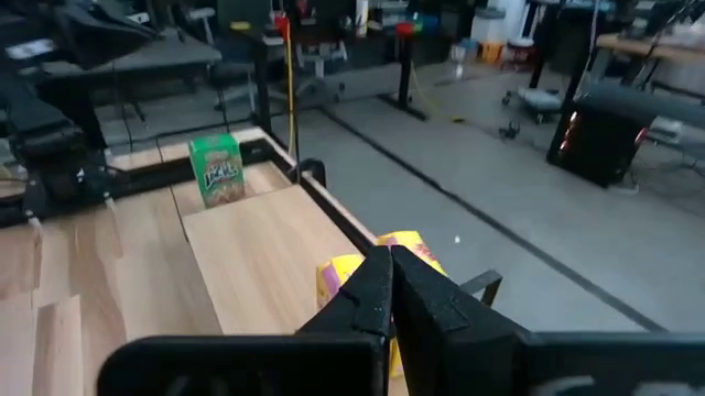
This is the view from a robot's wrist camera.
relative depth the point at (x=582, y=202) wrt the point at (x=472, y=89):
-2.0 meters.
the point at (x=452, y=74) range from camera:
4.9 meters.
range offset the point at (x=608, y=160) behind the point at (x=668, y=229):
0.3 meters.
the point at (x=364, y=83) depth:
4.5 meters.
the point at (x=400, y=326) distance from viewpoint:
0.1 meters.
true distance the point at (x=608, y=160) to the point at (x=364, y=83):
2.9 meters.
